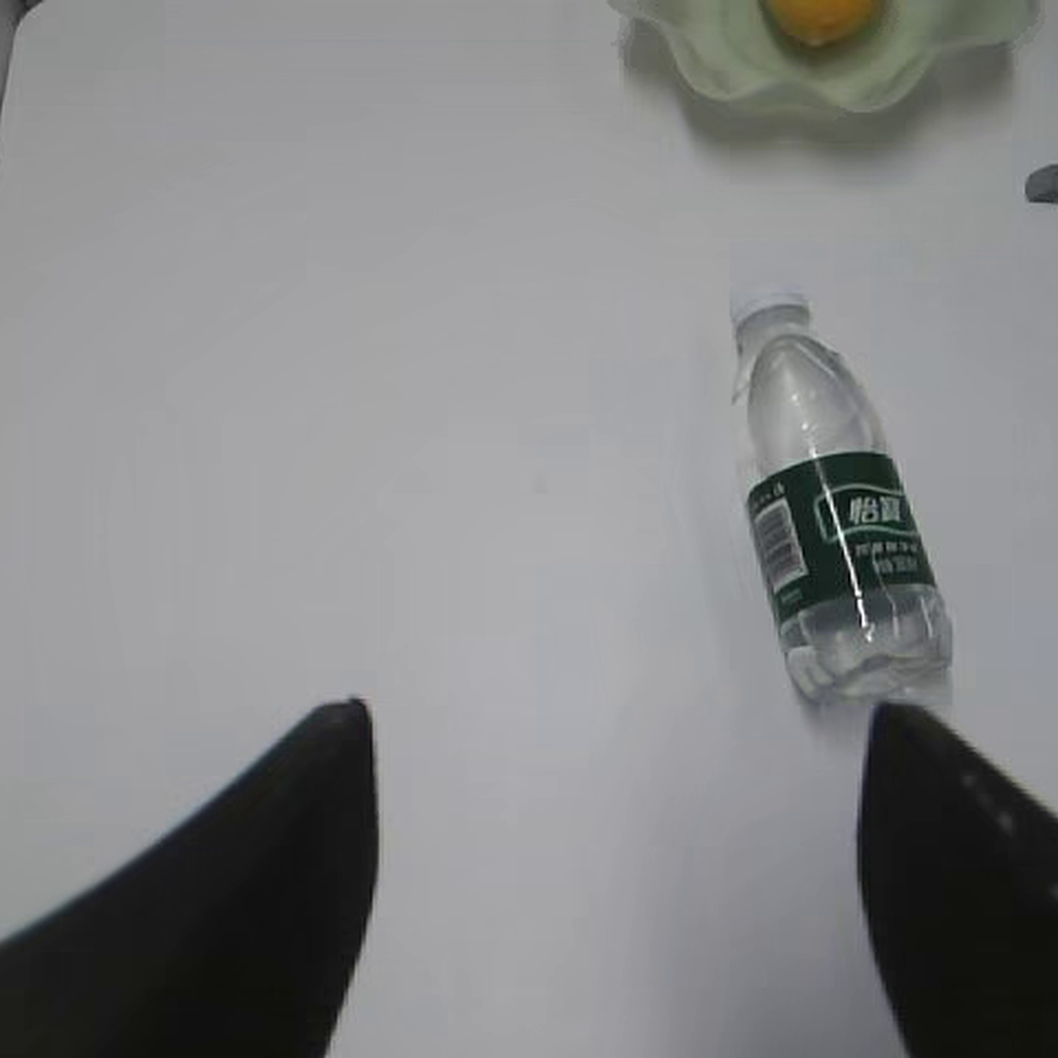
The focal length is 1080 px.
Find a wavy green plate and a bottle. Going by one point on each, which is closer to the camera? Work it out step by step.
Wavy green plate: at (732, 56), depth ≈ 55.5 cm
Bottle: at (860, 611), depth ≈ 37.9 cm
Depths: 37.9 < 55.5
Closer to the camera: bottle
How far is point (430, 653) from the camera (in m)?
0.440
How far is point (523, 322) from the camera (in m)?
0.505
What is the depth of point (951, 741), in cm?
10.5
